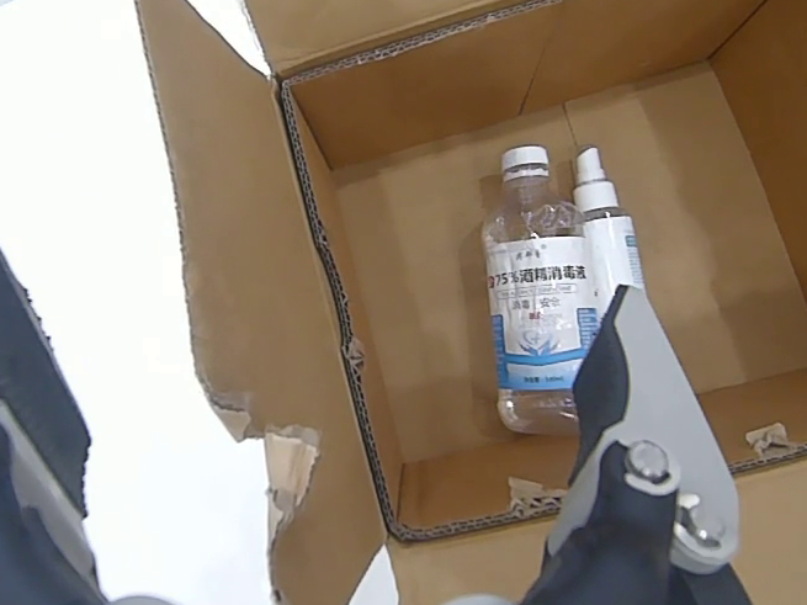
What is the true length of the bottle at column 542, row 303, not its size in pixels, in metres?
0.183m
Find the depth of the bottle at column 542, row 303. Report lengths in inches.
13.9in
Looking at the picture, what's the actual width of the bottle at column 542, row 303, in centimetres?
6.0cm
